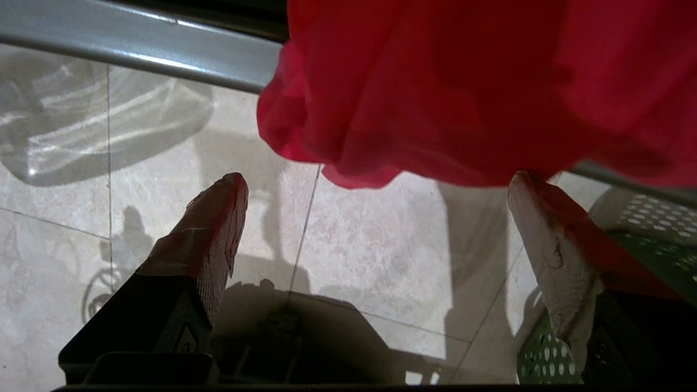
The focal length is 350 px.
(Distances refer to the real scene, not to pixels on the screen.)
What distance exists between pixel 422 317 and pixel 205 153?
18.05 inches

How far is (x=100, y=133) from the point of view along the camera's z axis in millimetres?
558

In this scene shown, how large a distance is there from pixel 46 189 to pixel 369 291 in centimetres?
59.5

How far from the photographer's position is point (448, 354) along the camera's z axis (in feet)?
2.095

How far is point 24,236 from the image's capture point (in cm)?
65.4

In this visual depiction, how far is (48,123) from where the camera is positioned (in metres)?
0.562

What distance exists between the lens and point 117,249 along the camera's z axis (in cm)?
64.0

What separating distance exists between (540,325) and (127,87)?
0.754 metres

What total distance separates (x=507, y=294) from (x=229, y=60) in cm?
56.2

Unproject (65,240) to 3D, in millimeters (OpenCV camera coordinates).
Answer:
(-533, 83, 646)

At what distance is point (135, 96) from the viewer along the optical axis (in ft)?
1.735

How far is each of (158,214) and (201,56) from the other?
49.8cm

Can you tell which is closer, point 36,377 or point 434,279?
point 434,279

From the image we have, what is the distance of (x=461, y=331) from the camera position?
61.7cm

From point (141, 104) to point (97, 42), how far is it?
15.92 inches

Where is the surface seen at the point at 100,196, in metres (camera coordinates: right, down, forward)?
(-0.433, 0.000, 0.601)

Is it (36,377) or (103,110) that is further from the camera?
(36,377)

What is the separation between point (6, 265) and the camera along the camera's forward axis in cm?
68.5

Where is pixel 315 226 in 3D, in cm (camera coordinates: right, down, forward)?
(-5.8, 4.9, 57.4)

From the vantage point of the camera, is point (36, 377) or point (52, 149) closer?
point (52, 149)

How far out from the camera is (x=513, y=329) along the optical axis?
0.602 metres
